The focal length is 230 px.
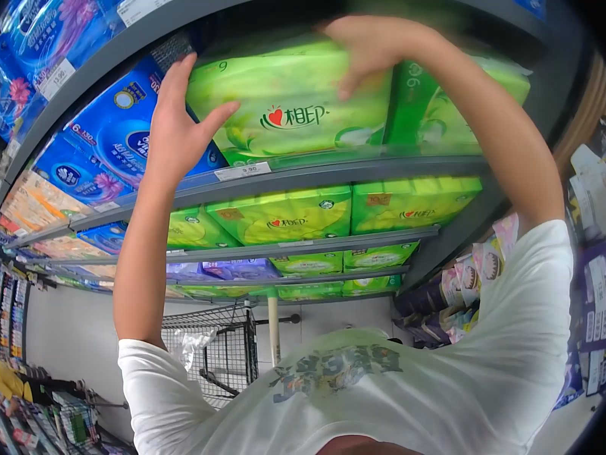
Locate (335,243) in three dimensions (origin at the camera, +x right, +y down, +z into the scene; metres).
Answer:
(0.101, 0.049, 0.719)

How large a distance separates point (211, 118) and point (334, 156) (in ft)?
0.722

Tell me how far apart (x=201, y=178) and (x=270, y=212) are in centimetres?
17.9

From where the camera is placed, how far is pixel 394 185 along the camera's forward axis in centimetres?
45.3

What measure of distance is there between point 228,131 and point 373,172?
27.6cm

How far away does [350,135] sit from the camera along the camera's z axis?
12.89 inches

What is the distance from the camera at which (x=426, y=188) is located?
0.441 m

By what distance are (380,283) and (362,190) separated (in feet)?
2.814

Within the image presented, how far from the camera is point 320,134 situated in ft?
1.061

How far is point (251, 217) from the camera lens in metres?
0.539

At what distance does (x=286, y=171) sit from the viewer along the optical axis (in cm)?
40.6

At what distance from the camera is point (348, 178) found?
44.4 centimetres

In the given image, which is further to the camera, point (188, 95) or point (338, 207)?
point (338, 207)

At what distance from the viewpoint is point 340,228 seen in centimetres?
62.1

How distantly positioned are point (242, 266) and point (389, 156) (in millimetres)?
660

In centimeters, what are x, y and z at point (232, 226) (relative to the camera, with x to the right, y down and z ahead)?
(-17.7, -0.3, 57.4)

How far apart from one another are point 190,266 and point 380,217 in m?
0.749

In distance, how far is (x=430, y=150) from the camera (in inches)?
14.33

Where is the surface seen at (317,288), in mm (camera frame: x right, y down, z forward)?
(79, 325, 1221)
